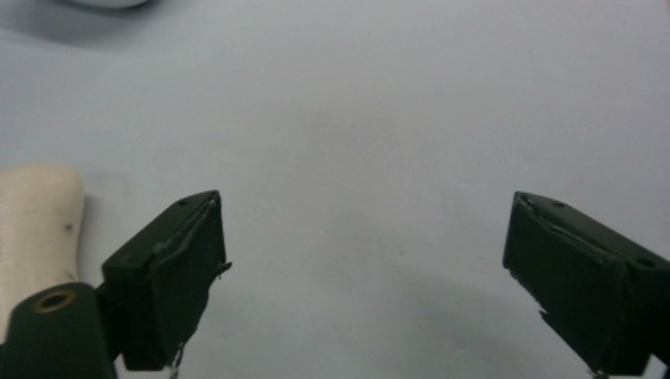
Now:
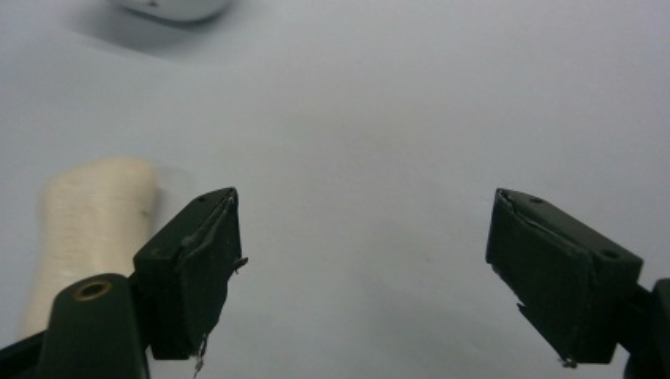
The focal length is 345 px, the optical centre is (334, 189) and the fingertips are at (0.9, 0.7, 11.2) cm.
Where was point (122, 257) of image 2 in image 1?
[34, 281]
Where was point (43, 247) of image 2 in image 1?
out of view
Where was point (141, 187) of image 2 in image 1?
[63, 196]
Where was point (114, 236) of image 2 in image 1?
[25, 257]
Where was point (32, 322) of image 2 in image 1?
out of view
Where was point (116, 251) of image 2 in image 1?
[26, 275]
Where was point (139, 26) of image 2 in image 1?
[67, 16]
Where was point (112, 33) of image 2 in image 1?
[36, 26]
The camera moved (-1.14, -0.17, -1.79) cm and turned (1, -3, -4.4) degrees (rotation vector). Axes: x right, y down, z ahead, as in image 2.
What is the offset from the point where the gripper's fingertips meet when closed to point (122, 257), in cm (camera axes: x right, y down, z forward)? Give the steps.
Same point in image 1: (34, 281)
Lens distortion: small
Corrected for the turn = (34, 281) rotated by (-1, 3, 4.4) degrees = (57, 262)
Disparity in x = 57 − 122 = -65 px
Pixels from centre = 57 − 334 = -277 px
Depth = (focal length × move right − pixels from centre × move ahead) ÷ disparity = (345 × (-1.14) − (-277) × (-1.79)) ÷ (-65) = (-393.3 − 495.83) ÷ (-65) = -889.13 ÷ (-65) = 13.7 cm
Right of the camera = (x − centre x) × depth ÷ focal length = (122 − 334) × 13.7 ÷ 345 = -8.4 cm
Down from the camera = (y − centre y) × depth ÷ focal length = (257 − 189) × 13.7 ÷ 345 = 2.7 cm
Offset = (right, down, depth) − fingertips = (-8.4, 2.7, 13.7) − (0.9, 0.7, 11.2) = (-9.3, 2.0, 2.5) cm
Between the fingers? no
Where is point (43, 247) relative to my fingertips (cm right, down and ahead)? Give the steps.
Same point in image 1: out of view, so can't triangulate
Depth by eye ≈ 13.7 cm
Right of the camera = (x − centre x) × depth ÷ focal length = (43 − 334) × 13.7 ÷ 345 = -11.6 cm
Down from the camera = (y − centre y) × depth ÷ focal length = (247 − 189) × 13.7 ÷ 345 = 2.3 cm
Offset = (right, down, depth) − fingertips = (-11.6, 2.3, 13.7) − (0.9, 0.7, 11.2) = (-12.5, 1.6, 2.5) cm
Between the fingers? no
